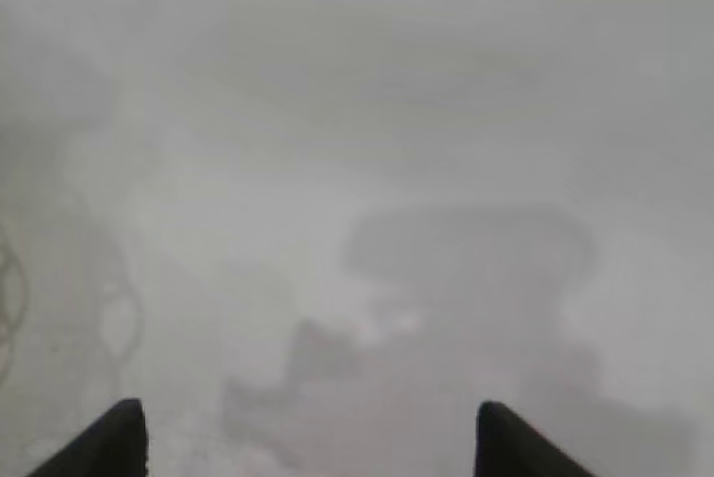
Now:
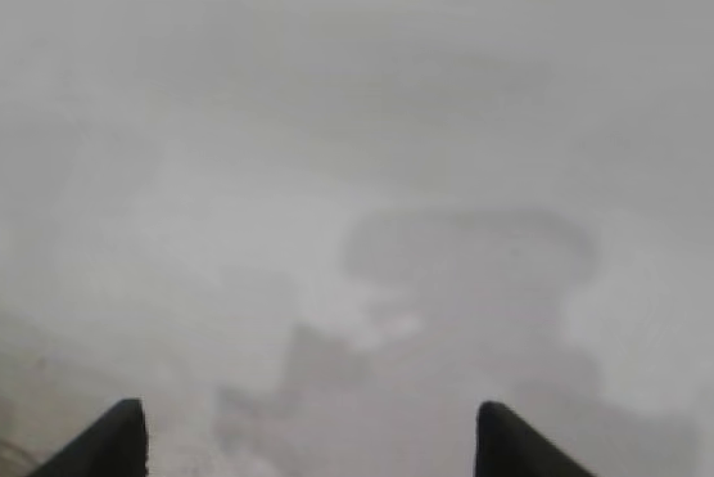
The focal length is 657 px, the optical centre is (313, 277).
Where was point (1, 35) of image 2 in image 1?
[18, 25]
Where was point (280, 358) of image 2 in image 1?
[283, 351]
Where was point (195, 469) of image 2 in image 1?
[197, 457]
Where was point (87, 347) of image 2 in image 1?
[95, 335]
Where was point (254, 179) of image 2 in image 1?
[263, 175]
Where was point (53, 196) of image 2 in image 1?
[65, 185]
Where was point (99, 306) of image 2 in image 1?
[107, 295]
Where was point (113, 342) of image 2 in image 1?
[120, 330]
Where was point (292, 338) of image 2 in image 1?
[295, 332]
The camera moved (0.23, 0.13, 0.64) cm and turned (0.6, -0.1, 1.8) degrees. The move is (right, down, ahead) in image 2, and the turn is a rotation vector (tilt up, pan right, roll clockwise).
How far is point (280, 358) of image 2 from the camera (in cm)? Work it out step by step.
Same point in image 1: (283, 351)
Lens distortion: small
Corrected for the turn = (283, 351) rotated by (-0.6, 0.1, -1.8) degrees = (287, 359)
Parallax in x = 287 - 280 = 7 px, too small to triangulate
Depth by eye ~ 25.1 cm
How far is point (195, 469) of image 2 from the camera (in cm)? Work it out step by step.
Same point in image 1: (197, 457)
Lens distortion: small
Corrected for the turn = (197, 457) rotated by (-0.6, 0.1, -1.8) degrees = (204, 468)
Parallax in x = 204 - 195 = 9 px, too small to triangulate
Depth by eye ~ 25.5 cm
